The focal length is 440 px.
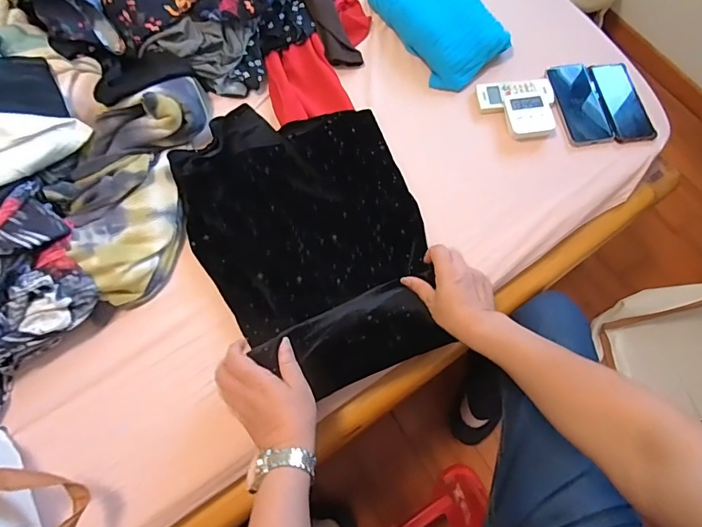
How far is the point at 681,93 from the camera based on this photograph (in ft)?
4.014

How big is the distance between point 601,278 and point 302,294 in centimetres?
93.5

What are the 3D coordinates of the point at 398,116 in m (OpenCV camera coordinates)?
(0.088, -0.264, 0.773)

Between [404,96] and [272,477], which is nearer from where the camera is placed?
[272,477]

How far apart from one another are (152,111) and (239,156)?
13.3 cm

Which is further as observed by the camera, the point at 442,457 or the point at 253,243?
the point at 442,457

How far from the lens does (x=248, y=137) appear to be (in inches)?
28.60

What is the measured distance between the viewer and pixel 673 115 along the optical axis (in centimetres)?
124.5

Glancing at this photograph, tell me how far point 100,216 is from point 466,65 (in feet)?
2.007

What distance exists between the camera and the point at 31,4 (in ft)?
2.315

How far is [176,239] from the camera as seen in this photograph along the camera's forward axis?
68.2 centimetres

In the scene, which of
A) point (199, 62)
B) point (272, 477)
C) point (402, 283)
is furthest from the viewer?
point (199, 62)

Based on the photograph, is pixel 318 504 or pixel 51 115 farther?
pixel 318 504

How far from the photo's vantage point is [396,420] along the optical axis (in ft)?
3.504

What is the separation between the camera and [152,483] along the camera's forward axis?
62.9cm

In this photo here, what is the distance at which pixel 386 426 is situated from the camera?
106.4 cm

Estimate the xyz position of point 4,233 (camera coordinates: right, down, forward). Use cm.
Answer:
(-42.7, -4.1, 61.4)

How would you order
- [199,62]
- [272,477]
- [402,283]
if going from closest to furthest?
[272,477]
[402,283]
[199,62]

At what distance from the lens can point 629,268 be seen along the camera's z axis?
3.776ft

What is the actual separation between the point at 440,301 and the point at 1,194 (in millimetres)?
589

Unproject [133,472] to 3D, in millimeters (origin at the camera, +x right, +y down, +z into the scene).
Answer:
(-271, 263, 632)

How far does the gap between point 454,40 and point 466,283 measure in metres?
0.438

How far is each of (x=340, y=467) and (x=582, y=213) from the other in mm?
752
